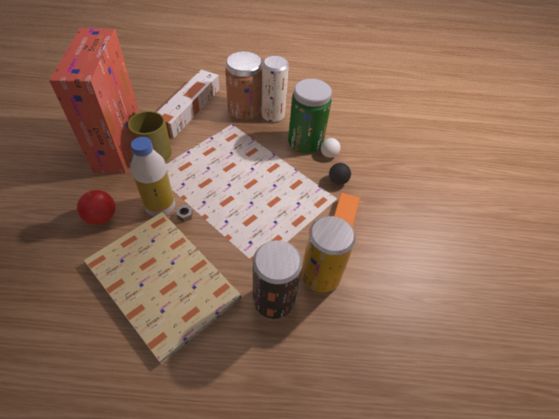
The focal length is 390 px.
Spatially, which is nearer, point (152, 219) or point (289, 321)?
point (289, 321)

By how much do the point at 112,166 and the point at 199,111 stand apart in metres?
0.243

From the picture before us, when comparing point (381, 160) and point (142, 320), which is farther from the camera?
point (381, 160)

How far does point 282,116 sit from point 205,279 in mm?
425

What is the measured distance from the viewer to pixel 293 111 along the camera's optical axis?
2.445 ft

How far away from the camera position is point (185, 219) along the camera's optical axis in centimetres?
68.1

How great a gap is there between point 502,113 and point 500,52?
29.3 centimetres

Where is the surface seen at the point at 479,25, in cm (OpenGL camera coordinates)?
(61.5, 56.6, -119.8)

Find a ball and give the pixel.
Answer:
[339,174]

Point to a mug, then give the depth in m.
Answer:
(149, 125), 0.769 m

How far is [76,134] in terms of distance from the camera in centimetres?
67.0

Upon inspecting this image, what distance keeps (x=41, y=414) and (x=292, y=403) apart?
32.2 cm

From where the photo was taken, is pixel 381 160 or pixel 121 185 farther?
pixel 381 160

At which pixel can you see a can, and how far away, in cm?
[275,278], 49.1 cm

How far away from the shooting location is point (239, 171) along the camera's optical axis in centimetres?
76.8

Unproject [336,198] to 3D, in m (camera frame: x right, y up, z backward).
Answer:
(0.108, 0.021, -0.739)

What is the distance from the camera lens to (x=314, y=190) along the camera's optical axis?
0.748m

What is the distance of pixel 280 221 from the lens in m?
0.699

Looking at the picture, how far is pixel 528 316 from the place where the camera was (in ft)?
2.004

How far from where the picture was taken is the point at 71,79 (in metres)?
0.590
